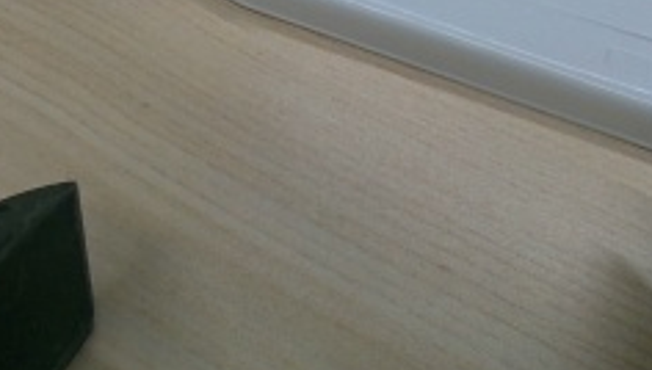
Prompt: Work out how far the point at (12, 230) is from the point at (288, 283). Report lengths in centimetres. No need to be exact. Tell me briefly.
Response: distance from the point at (12, 230) to the point at (288, 283) is roughly 5 cm

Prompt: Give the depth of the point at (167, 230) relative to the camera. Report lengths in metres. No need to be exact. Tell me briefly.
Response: From the lens, the point at (167, 230) is about 0.10 m away.

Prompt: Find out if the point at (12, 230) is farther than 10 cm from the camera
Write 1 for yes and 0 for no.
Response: 0

